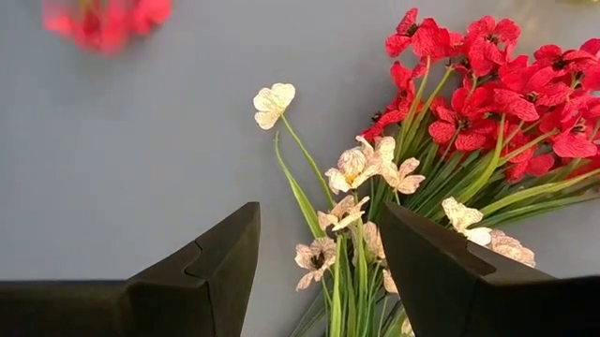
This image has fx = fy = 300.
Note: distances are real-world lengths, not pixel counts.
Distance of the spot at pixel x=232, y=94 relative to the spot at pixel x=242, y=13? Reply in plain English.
About 0.060 m apart.
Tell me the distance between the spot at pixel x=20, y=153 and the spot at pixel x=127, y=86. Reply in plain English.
Best guess: 0.104 m.
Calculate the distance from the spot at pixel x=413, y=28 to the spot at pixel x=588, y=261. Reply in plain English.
Just about 0.197 m.
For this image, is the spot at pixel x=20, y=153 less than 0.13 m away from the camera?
no
